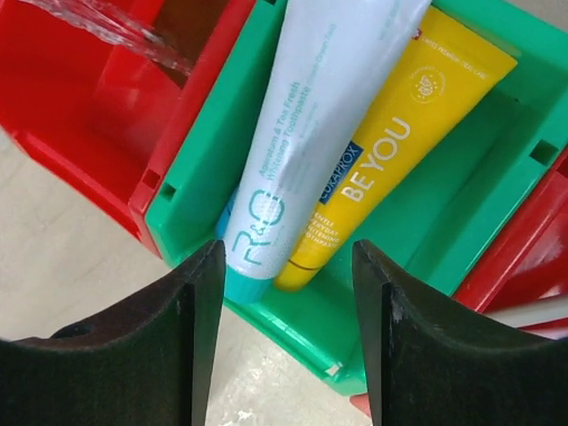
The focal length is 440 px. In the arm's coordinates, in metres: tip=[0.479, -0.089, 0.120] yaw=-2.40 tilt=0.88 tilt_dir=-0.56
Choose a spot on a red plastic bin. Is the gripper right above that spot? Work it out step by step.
Red plastic bin: at (89, 108)
Where the gripper would land: (327, 230)
Gap right in the picture ~ -0.164 m
Gap up in the picture ~ 0.070 m
Picture right, in the arm's axes = (cos(yaw), sin(yaw)) = (cos(-2.40), sin(-2.40)) = (-0.737, -0.675)
Picture up, in the arm's axes = (-sin(yaw), cos(yaw)) = (0.675, -0.737)
Move = gap right * picture right + gap up * picture up = -0.164 * (-0.737, -0.675) + 0.070 * (0.675, -0.737) = (0.168, 0.059) m
Goal = tip + move = (0.479, -0.089) + (0.168, 0.059) = (0.647, -0.030) m
Distance to move = sqrt(0.168**2 + 0.059**2) = 0.178 m
Lined up (within 0.02 m)? 0.178 >= 0.02, so no
